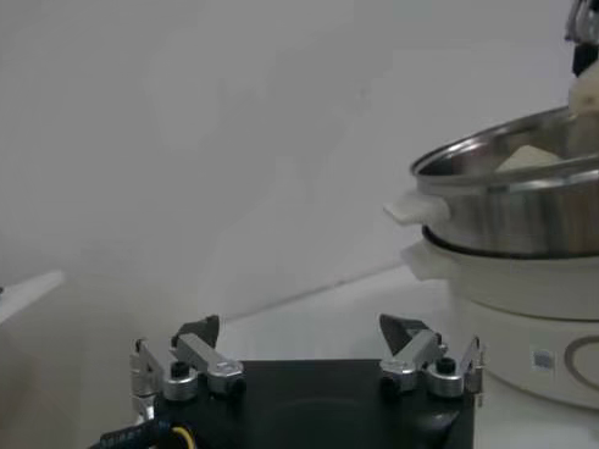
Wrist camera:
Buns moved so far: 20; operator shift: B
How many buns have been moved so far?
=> So far, 20 buns have been moved.
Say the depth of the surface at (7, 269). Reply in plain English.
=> Depth: 0.721 meters.
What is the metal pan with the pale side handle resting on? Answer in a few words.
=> A white appliance base
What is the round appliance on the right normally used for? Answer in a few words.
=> Cooking or steaming food
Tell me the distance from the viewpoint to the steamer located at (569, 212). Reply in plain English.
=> I'd estimate 0.291 meters.
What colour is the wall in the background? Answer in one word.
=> White
